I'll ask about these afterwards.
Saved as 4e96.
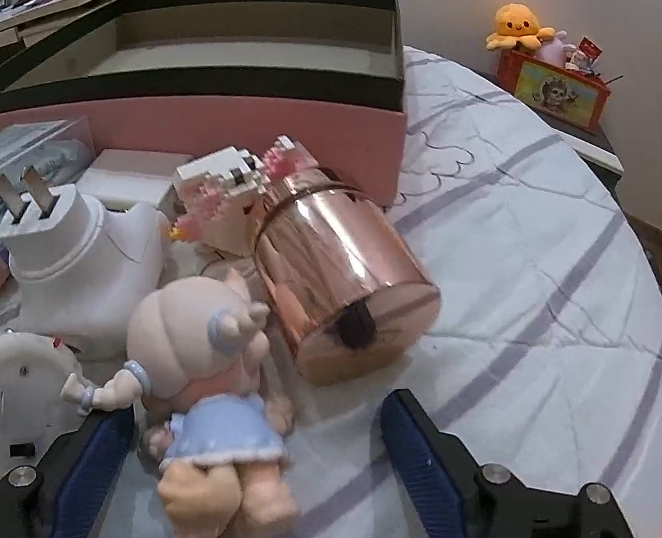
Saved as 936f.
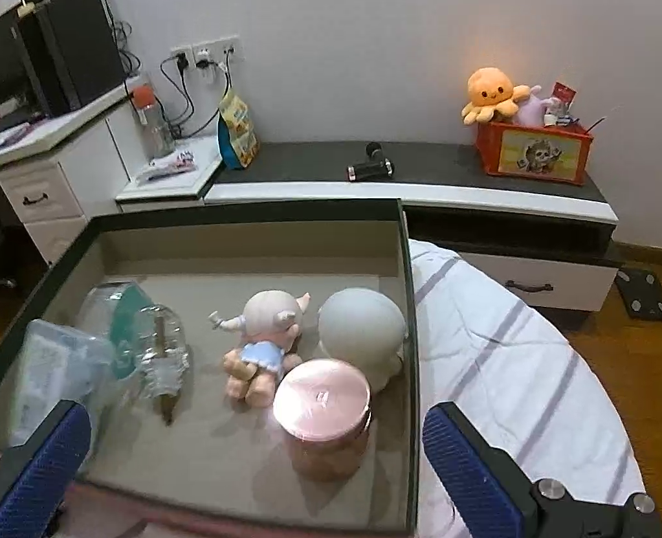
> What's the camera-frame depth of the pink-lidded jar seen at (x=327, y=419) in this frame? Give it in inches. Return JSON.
{"answer_in": 7}
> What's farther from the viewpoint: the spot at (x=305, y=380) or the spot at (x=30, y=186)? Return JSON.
{"answer": "spot at (x=30, y=186)"}
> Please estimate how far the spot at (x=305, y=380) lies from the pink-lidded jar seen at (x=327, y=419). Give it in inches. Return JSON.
{"answer_in": 1}
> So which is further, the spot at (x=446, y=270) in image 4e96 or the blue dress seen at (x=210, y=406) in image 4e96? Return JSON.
{"answer": "spot at (x=446, y=270) in image 4e96"}
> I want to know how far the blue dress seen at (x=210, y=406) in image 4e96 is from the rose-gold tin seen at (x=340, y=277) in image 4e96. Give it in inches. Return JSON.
{"answer_in": 2}
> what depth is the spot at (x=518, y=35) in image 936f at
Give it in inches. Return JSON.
{"answer_in": 37}
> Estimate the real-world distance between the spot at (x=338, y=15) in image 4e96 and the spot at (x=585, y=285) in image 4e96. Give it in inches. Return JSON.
{"answer_in": 12}
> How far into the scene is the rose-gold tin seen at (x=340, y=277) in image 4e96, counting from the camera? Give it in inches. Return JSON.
{"answer_in": 4}
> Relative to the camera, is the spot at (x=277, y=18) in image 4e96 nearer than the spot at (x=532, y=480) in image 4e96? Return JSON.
{"answer": false}
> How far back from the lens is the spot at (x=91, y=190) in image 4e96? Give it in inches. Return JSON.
{"answer_in": 6}
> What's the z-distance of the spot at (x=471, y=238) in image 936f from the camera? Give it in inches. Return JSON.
{"answer_in": 40}
